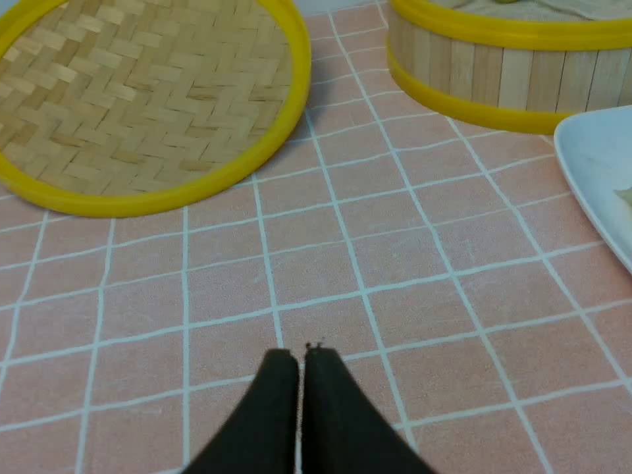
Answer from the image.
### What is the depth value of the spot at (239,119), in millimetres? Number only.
429

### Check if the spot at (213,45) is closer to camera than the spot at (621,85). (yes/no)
No

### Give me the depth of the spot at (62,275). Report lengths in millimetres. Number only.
346

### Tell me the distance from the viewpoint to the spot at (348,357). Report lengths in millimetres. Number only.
283

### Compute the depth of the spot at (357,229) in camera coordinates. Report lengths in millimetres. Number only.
351

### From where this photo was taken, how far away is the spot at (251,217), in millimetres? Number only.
369

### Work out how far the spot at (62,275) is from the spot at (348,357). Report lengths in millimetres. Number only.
180

